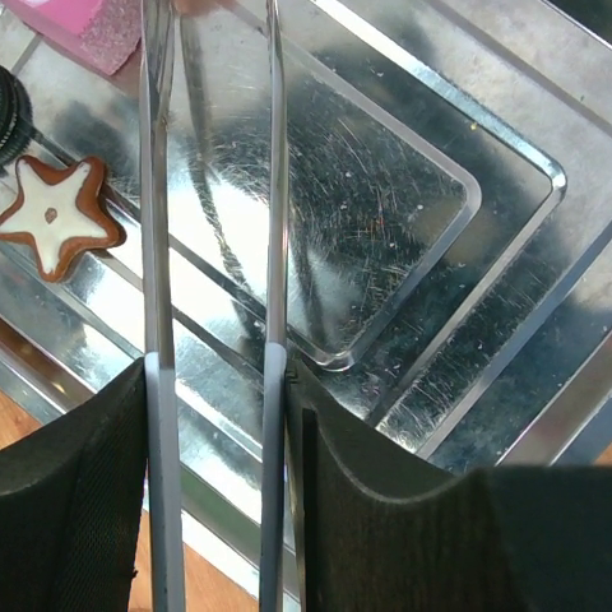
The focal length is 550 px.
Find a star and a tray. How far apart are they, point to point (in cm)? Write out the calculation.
Star: at (58, 219), depth ≈ 20.7 cm
Tray: at (538, 140), depth ≈ 19.8 cm
Difference in the image plane ≈ 18.0 cm
Depth difference = 20.7 - 19.8 = 0.9 cm
Distance = √(difference in the image plane² + depth difference²) = √(18.0² + 0.9²) = 18.0 cm
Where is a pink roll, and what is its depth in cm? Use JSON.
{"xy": [91, 26], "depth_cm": 17.7}
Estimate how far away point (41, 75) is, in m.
0.22
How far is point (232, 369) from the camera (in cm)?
21.4
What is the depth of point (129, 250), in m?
0.22
